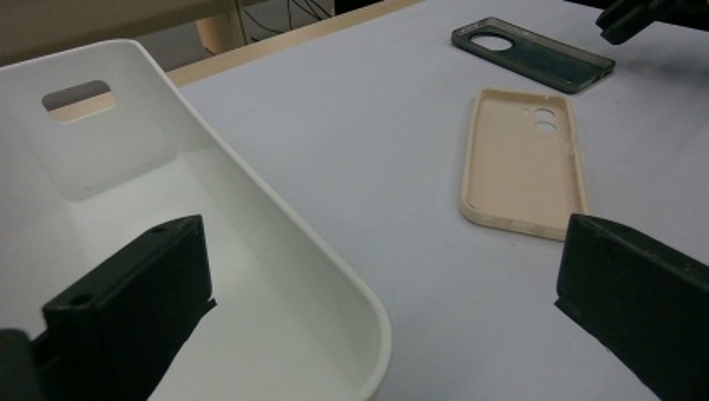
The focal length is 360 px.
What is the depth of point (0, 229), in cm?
24.9
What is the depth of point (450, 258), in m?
0.223
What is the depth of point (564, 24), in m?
0.470
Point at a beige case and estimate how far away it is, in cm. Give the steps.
Pixel: (522, 194)
Opposite edges: (467, 156), (580, 171)
Span in the image = √((580 - 467)² + (171 - 156)²) = 114 px
Actual span ≈ 8.3 cm
Depth = focal length · actual span / span in the image = 360 · 8.3 / 114 = 26.2 cm
